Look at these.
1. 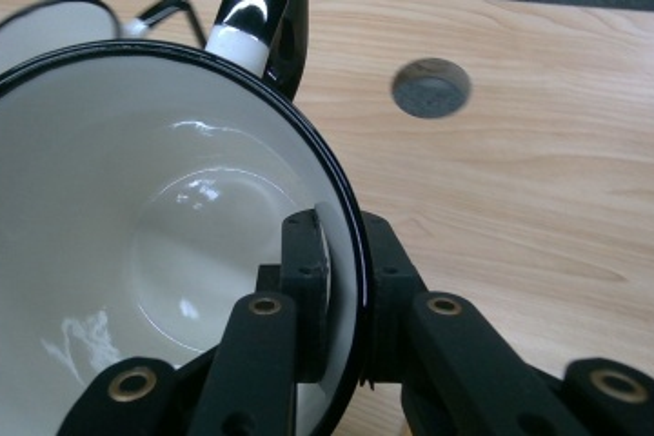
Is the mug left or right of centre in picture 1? left
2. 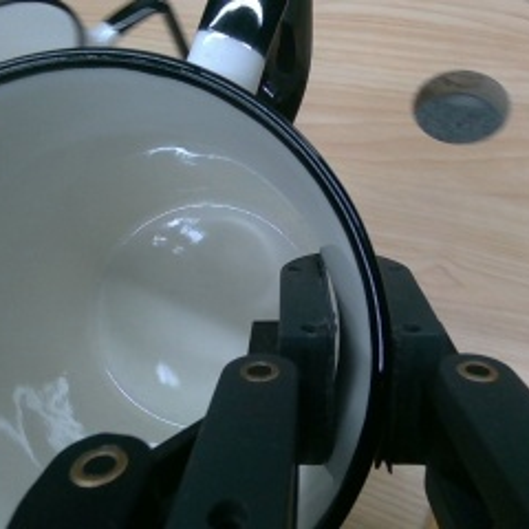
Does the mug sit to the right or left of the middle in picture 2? left
